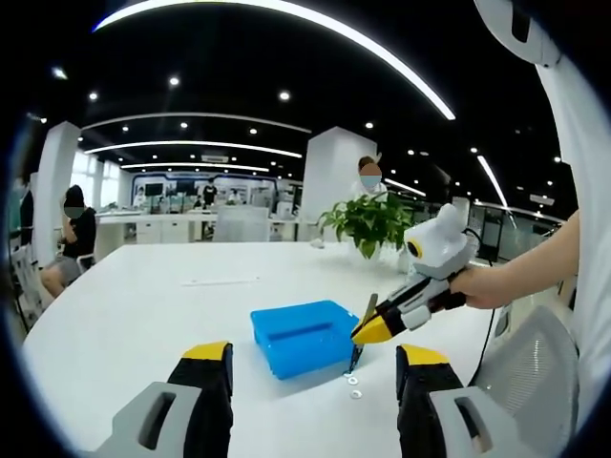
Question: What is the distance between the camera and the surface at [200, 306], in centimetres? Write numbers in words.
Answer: Thirty-nine centimetres

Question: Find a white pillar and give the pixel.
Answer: [329, 176]

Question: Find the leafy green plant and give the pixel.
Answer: [368, 223]

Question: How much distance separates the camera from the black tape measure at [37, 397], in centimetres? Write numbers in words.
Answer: No black tape measure in view

